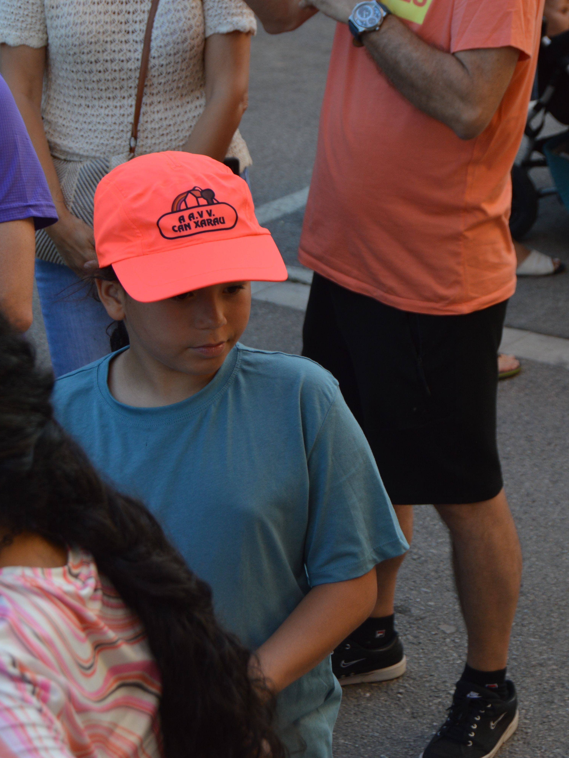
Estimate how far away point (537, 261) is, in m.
5.42
